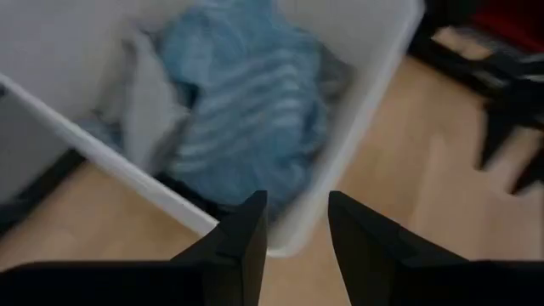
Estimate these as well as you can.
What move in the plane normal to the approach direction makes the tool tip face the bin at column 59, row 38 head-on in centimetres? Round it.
left by 21 centimetres / up by 7 centimetres
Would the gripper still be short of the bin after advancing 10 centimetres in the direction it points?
yes
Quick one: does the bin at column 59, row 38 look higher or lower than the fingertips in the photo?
higher
